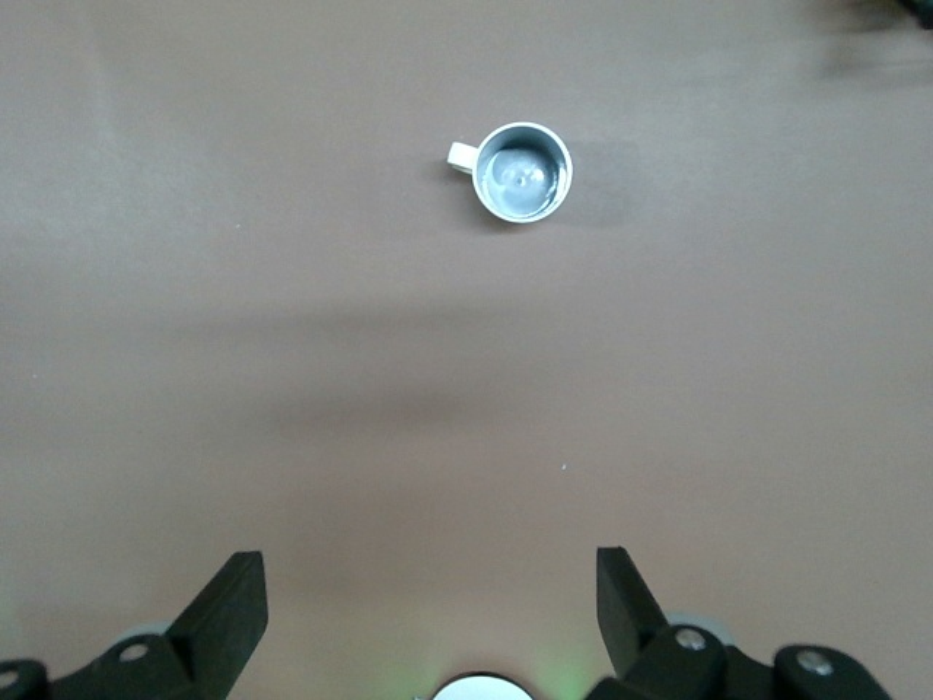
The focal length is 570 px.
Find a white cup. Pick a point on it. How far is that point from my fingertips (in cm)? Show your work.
Where the fingertips would meet: pixel (433, 557), depth ≈ 16.4 cm
White cup: pixel (519, 166), depth ≈ 54.6 cm
Ahead = object depth - fingertip depth = 54.6 - 16.4 = 38.2 cm
Right of the fingertips ≈ 5.9 cm
Down from the fingertips ≈ -23.9 cm
Total distance = √(ahead² + right² + down²) = √(38.2² + 5.9² + (-23.9)²) = 45.4 cm
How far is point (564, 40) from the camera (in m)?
0.532
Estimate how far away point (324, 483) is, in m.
0.658
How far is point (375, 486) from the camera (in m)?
0.654
